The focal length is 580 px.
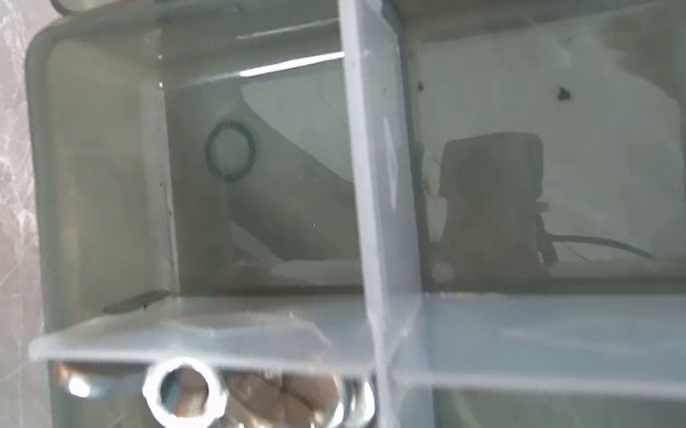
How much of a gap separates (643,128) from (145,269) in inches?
4.81

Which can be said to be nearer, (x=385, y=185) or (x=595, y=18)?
(x=385, y=185)

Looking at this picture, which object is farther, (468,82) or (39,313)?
(39,313)

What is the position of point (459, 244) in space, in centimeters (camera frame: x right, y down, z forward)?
(2.6, 0.6, 14.6)

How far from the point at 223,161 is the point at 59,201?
0.158 ft

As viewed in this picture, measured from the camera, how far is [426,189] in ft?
0.481

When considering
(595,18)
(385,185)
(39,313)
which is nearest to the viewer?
(385,185)

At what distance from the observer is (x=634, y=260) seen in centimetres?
13.8

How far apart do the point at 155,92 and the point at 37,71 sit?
4.1cm

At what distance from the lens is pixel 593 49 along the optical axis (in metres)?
0.137

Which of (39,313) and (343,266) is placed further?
(39,313)

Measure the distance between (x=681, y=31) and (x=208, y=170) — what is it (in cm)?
11.5

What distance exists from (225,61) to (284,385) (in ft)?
0.262

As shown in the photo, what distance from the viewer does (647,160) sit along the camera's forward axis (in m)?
0.136

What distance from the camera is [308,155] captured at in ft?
0.503

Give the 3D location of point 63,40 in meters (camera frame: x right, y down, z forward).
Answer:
(-0.063, -0.037, 0.120)

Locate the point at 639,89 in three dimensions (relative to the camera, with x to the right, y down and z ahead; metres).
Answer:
(0.063, -0.026, 0.135)

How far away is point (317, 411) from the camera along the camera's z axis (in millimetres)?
132

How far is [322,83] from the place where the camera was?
151 mm

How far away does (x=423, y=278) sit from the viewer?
0.148 metres

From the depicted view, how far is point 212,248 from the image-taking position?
16.1 cm

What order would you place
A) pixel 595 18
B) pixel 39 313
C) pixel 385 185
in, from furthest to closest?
1. pixel 39 313
2. pixel 595 18
3. pixel 385 185

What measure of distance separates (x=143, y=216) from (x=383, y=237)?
7.9 cm
